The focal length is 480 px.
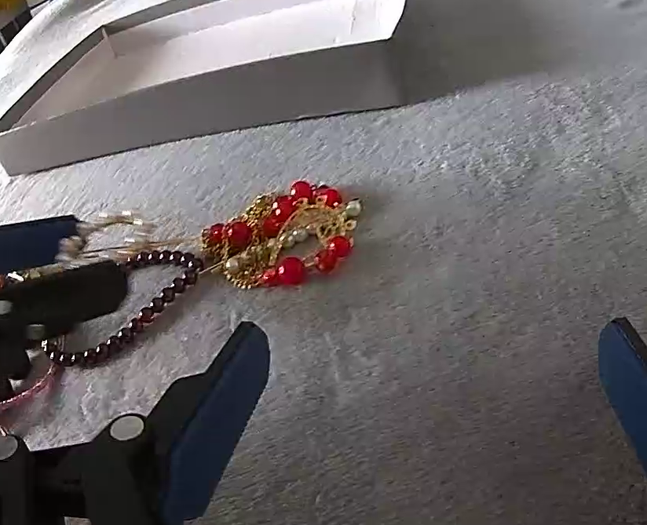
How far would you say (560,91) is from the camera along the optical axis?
20.6cm

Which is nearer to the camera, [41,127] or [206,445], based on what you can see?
[206,445]

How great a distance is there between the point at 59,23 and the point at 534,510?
83.2 centimetres

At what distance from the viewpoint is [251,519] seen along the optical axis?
0.115 metres

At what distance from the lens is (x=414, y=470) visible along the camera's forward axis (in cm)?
11.3

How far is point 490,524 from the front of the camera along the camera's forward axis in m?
0.097

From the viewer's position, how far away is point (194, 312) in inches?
6.76

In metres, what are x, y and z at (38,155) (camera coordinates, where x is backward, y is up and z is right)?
(-0.282, 0.063, -0.197)

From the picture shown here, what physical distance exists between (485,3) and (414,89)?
138 mm

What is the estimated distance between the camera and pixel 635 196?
0.150 metres

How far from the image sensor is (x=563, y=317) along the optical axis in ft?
0.422

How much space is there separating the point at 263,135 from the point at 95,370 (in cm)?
14.2

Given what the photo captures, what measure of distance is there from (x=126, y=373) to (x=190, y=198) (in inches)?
3.64

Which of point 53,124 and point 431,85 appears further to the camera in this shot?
point 53,124

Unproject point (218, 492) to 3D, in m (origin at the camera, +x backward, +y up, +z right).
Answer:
(-0.123, -0.064, -0.032)

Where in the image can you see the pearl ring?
(121, 230)

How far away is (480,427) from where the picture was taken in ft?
0.377

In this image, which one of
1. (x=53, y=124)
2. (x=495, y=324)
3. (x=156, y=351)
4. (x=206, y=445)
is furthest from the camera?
(x=53, y=124)
